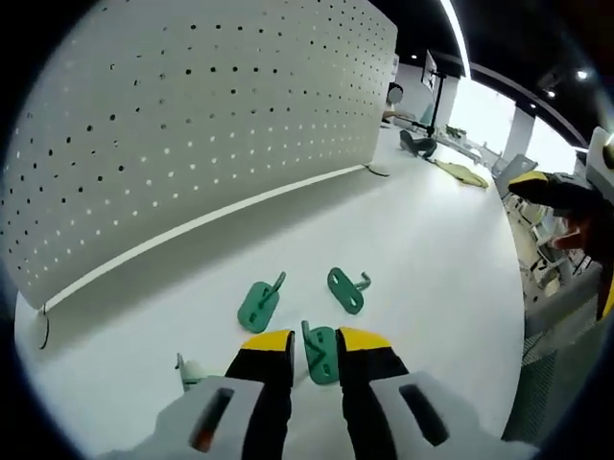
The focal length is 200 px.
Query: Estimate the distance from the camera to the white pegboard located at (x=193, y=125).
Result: 15.3 centimeters
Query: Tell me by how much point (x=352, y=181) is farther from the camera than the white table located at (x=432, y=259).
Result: 14.1 centimeters
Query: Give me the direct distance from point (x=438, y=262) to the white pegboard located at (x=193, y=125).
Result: 32.1 centimeters
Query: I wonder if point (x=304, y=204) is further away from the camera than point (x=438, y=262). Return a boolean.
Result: true
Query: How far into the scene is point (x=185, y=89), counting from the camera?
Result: 12.4 centimeters
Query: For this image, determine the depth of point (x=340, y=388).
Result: 11.0 centimeters
